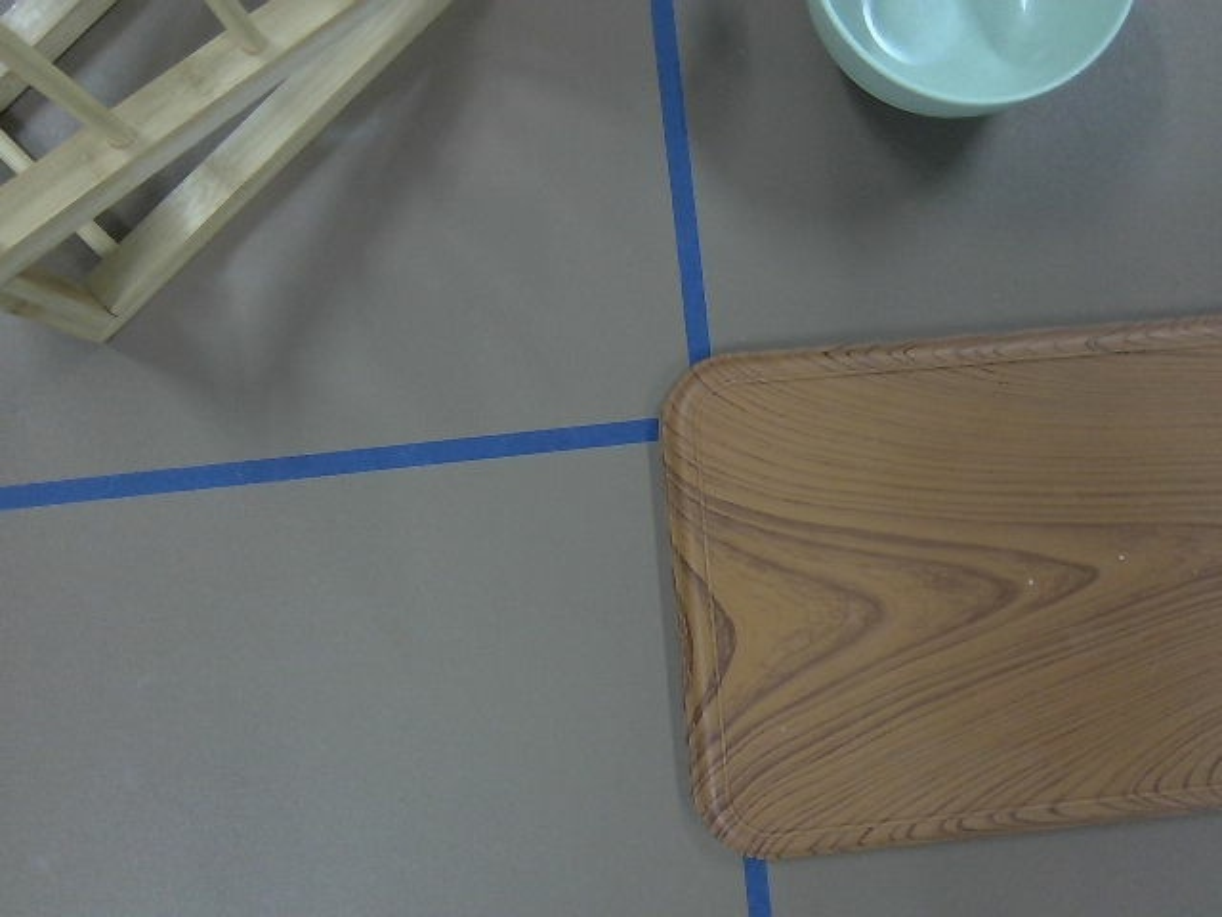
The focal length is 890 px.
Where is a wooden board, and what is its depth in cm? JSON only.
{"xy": [948, 545], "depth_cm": 38.3}
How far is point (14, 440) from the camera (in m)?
0.383
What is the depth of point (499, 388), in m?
0.391
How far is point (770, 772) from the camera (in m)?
0.378
